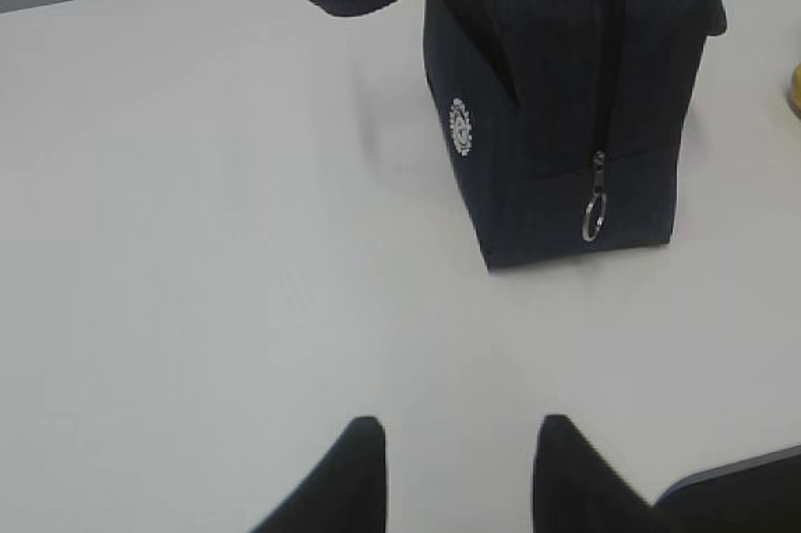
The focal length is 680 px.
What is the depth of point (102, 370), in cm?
38.2
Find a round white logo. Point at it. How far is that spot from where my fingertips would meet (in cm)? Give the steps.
Where the fingertips would meet: pixel (462, 487), depth: about 12.0 cm
Round white logo: pixel (461, 119), depth: about 40.3 cm
Forward = object depth - fingertip depth = 40.3 - 12.0 = 28.3 cm
Right of the fingertips: about 0.6 cm
Down from the fingertips: about -13.2 cm
Straight-line distance = sqrt(forward^2 + right^2 + down^2) = sqrt(28.3^2 + 0.6^2 + (-13.2)^2) = 31.2 cm
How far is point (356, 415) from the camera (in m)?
0.363
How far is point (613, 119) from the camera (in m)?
0.338
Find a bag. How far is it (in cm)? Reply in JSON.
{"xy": [563, 73], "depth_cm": 31.3}
